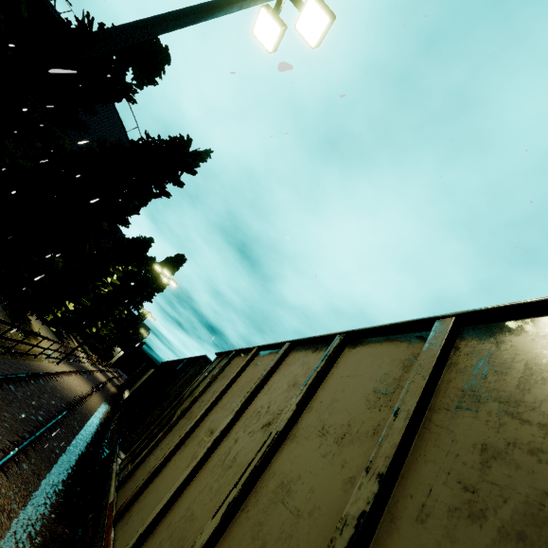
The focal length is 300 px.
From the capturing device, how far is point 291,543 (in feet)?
5.49

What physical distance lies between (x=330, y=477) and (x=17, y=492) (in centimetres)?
735

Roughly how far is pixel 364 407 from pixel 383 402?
0.15 m

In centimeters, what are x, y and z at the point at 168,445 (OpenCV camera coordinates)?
(-161, 262, 463)

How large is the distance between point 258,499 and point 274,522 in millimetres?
307

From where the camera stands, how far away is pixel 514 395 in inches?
56.5

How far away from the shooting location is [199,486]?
115 inches

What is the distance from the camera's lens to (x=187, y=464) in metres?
3.54

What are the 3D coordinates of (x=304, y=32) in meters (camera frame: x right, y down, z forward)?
(0.66, -5.27, 6.57)

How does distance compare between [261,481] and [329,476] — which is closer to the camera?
[329,476]

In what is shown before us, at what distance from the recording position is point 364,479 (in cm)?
156

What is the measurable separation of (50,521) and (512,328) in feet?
27.5

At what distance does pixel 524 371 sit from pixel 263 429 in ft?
7.12

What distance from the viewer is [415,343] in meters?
2.27

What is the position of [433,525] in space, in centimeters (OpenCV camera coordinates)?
(64, 102, 126)

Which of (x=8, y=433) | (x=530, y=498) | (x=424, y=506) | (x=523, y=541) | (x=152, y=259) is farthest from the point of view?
(x=152, y=259)

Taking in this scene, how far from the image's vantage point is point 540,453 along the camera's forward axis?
119 centimetres

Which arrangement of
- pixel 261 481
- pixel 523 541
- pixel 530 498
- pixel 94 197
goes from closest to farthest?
pixel 523 541 → pixel 530 498 → pixel 261 481 → pixel 94 197

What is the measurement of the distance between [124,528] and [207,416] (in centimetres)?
144

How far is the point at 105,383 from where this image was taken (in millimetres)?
36150

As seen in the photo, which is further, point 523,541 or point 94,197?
point 94,197

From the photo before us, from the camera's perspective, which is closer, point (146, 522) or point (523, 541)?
point (523, 541)

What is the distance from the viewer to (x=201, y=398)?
539 cm
